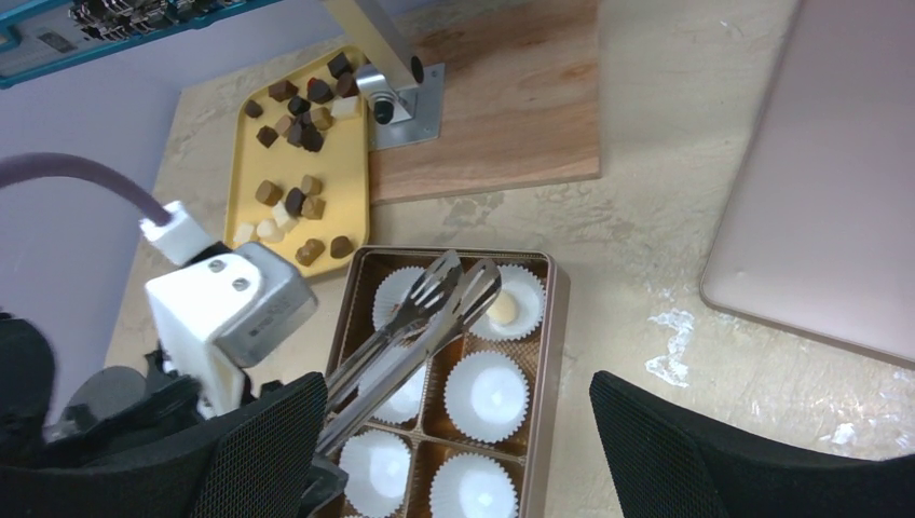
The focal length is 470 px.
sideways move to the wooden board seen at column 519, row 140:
Right: 6.0 cm.
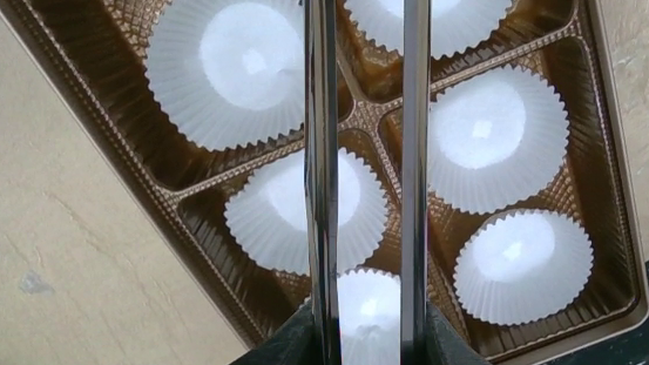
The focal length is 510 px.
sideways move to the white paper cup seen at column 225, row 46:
Left: 7.0 cm.
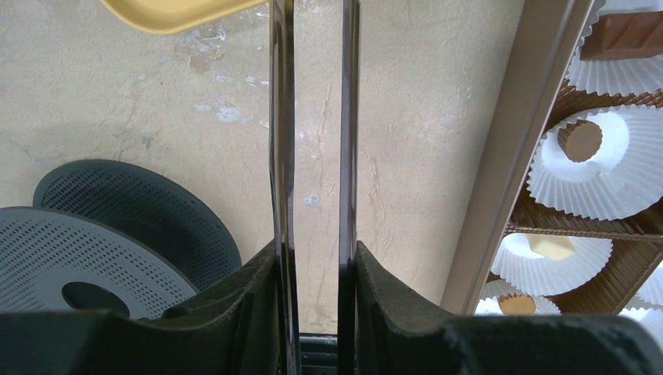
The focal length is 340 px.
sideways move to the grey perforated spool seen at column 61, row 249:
Left: 18.5 cm.
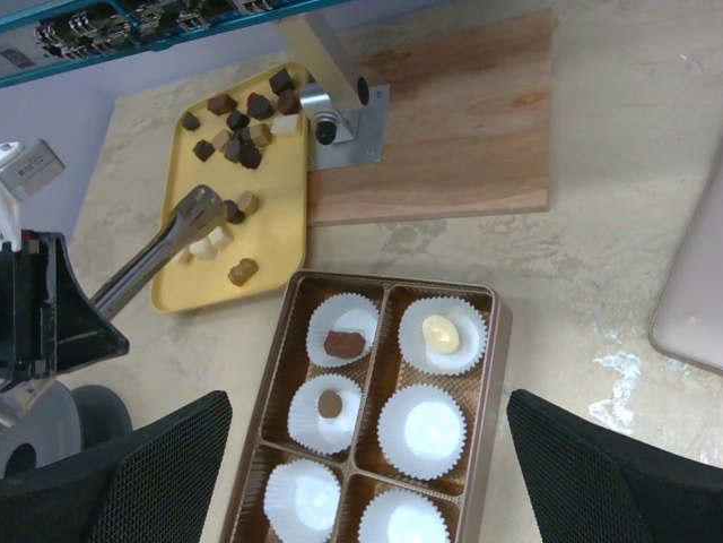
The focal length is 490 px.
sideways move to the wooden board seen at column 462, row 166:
Right: 9.0 cm.
